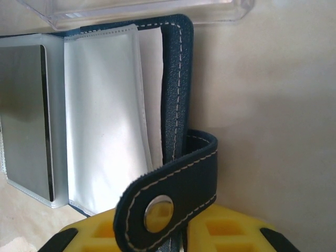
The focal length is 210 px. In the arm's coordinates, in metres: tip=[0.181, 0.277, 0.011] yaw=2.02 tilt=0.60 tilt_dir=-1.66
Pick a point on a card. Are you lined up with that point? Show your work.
Card: at (23, 115)
Where the gripper would land if lowered straight down: (173, 202)
Offset right in the image ≈ -0.088 m
Offset up in the image ≈ 0.038 m
Image right, in the arm's axes = (cos(yaw), sin(yaw)) = (cos(2.02), sin(2.02)) = (-0.434, 0.901)
Image up, in the arm's axes = (-sin(yaw), cos(yaw)) = (-0.901, -0.434)
Move = offset right · image right + offset up · image up = -0.088 · (-0.434, 0.901) + 0.038 · (-0.901, -0.434) = (0.004, -0.096) m
New position = tip + move = (0.181, 0.277) + (0.004, -0.096) = (0.185, 0.181) m
Distance to move = √(0.004² + (-0.096)²) = 0.096 m
Lined up (within 0.02 m)? 0.096 ≥ 0.02, so no
